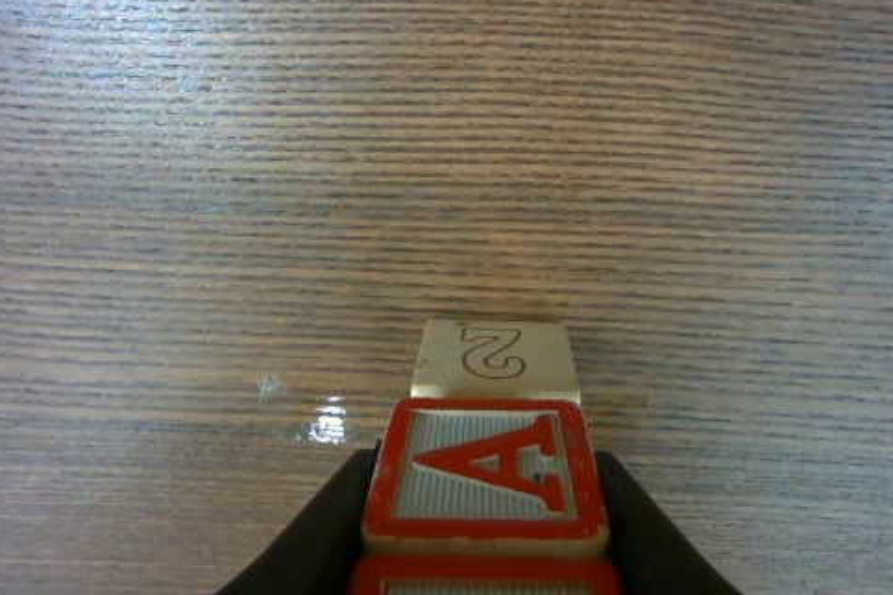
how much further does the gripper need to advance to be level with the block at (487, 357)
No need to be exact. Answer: 0.02 m
